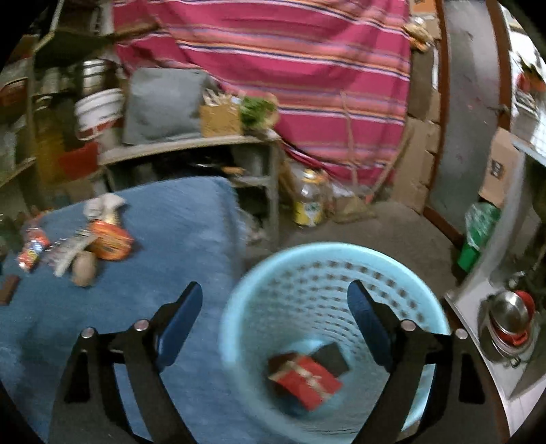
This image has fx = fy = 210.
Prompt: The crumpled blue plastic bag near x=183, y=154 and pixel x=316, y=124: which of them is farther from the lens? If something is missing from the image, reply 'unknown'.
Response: unknown

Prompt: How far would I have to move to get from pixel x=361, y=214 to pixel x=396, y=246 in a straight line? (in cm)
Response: about 31.6 centimeters

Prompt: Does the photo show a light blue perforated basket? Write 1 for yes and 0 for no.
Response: 1

